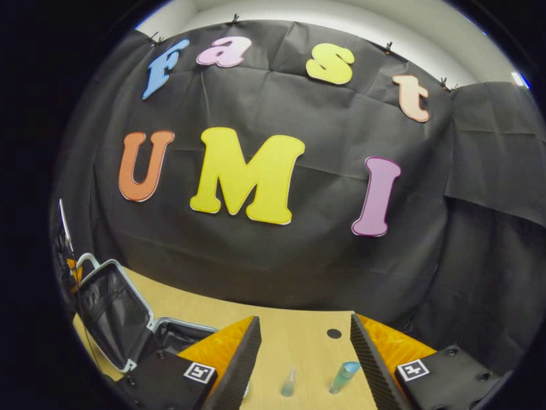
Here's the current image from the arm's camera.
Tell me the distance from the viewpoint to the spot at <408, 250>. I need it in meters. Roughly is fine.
0.80 meters

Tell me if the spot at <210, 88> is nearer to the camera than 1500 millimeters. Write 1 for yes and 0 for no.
1

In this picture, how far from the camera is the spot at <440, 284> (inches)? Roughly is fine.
30 inches

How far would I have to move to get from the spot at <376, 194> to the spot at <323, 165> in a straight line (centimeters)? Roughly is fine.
22 centimeters

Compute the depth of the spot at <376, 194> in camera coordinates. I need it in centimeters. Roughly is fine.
72 centimeters

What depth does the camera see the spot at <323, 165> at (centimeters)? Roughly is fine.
73 centimeters

